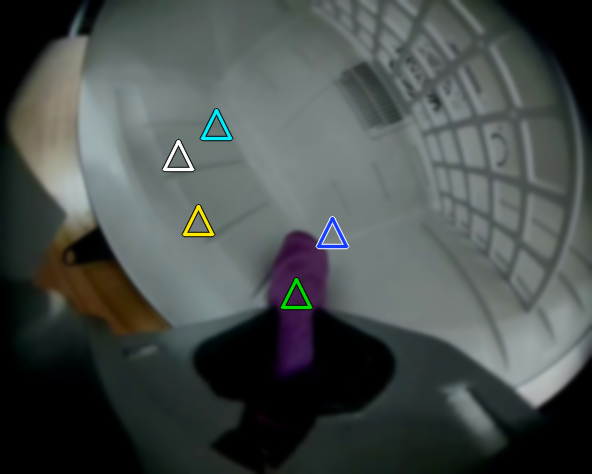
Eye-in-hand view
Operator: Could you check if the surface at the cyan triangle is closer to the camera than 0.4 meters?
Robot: Yes.
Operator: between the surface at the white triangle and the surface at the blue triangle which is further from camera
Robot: The surface at the blue triangle.
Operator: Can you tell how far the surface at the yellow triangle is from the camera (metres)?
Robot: 0.100 meters.
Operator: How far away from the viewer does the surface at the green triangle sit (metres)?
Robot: 0.100 meters.
